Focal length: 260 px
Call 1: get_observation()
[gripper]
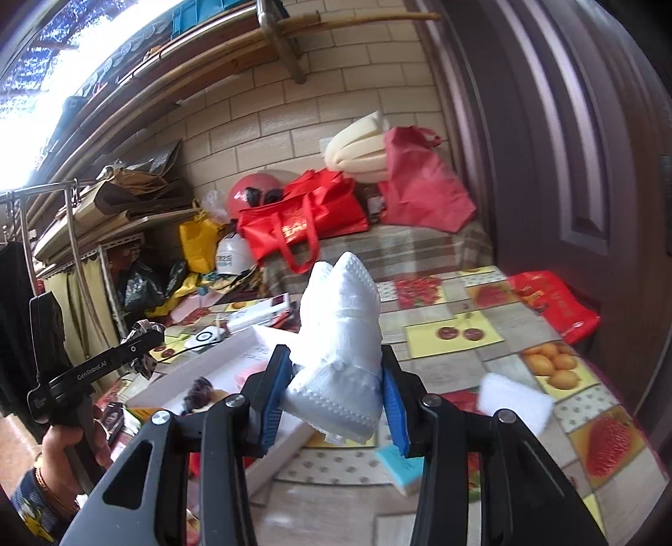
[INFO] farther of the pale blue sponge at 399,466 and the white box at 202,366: The white box
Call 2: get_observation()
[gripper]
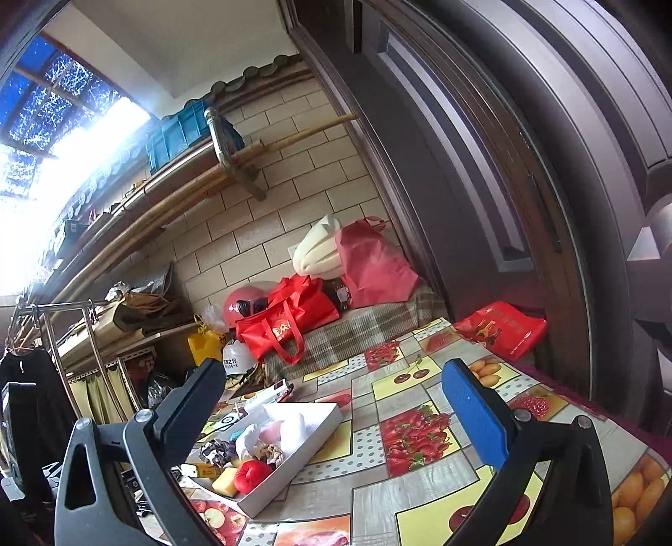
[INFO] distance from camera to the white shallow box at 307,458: 15 in
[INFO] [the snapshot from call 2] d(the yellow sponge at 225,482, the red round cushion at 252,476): 3 in
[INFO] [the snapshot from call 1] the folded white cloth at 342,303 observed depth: 5 in
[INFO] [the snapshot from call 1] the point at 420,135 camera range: 29 in
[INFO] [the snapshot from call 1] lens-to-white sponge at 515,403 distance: 8 in
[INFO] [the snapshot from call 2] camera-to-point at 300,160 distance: 51 in
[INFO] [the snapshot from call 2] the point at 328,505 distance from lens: 10 in
